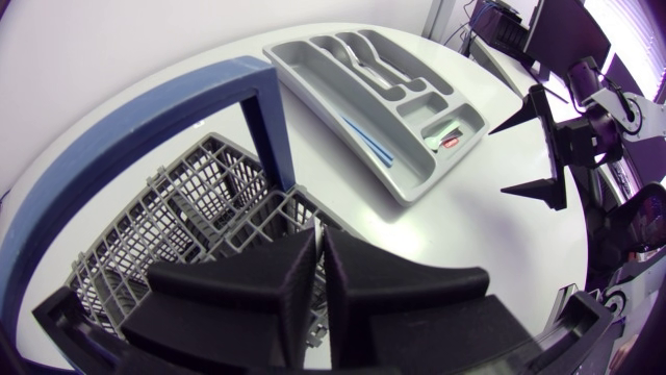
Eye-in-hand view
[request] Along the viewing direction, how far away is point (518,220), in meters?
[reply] 0.284m
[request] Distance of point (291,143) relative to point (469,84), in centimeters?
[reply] 50.9cm
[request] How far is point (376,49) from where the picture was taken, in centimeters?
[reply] 50.0cm
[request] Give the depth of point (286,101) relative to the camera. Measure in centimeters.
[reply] 37.8cm
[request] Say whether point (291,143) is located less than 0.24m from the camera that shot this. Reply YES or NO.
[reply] NO
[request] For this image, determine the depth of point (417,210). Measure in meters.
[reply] 0.282m
